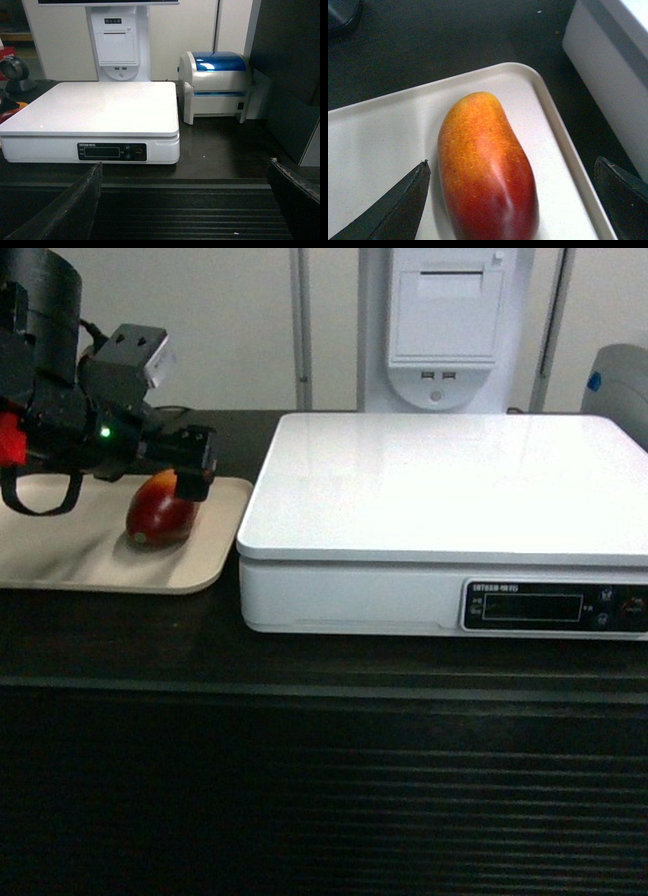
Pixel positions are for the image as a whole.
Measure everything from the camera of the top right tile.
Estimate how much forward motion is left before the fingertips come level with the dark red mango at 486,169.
Approximately 0.4 inches.
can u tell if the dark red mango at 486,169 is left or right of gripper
Left.
